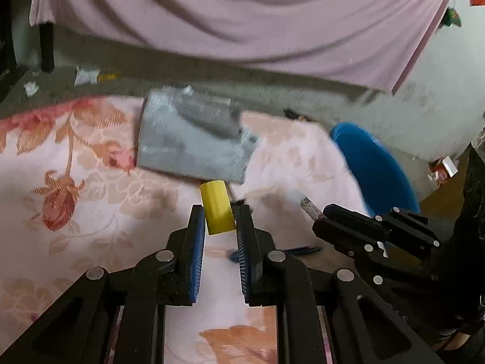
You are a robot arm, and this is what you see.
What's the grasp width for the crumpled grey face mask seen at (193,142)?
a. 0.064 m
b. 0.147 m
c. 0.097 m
a
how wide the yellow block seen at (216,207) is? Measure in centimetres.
1.4 cm
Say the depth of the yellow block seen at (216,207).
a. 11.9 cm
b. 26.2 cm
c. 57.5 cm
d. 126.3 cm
a
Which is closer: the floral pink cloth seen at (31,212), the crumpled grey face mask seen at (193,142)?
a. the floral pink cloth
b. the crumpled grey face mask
a
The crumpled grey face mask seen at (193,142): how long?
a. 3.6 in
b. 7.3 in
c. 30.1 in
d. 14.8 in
a
